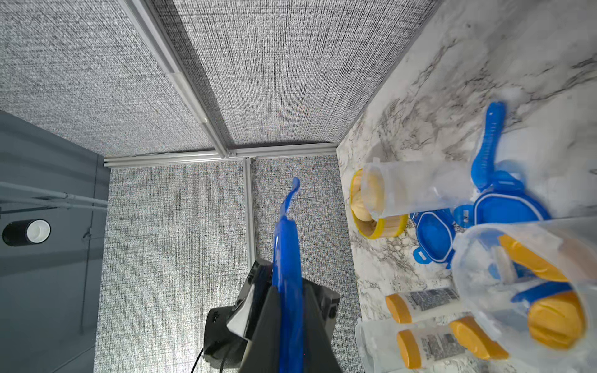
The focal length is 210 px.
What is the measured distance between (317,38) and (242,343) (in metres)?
0.48

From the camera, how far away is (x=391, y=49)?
1.429 feet

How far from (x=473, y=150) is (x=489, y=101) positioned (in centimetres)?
6.3

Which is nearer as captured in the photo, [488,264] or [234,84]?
[488,264]

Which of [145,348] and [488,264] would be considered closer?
[488,264]

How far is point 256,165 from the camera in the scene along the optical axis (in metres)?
0.92

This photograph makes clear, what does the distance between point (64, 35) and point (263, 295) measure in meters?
0.50

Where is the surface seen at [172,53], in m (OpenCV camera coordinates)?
(-0.206, -0.207, 0.364)

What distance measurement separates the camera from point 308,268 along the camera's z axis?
2.776 feet

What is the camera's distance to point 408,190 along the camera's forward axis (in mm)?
283

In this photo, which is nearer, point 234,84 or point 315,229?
point 234,84

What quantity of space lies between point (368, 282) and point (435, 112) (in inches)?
20.62

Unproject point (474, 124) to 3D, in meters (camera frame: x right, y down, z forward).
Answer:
(0.265, -0.076, 0.301)

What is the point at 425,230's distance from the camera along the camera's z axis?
1.327 feet

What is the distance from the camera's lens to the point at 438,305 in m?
0.32

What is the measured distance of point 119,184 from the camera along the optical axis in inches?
32.74

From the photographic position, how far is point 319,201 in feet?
2.98
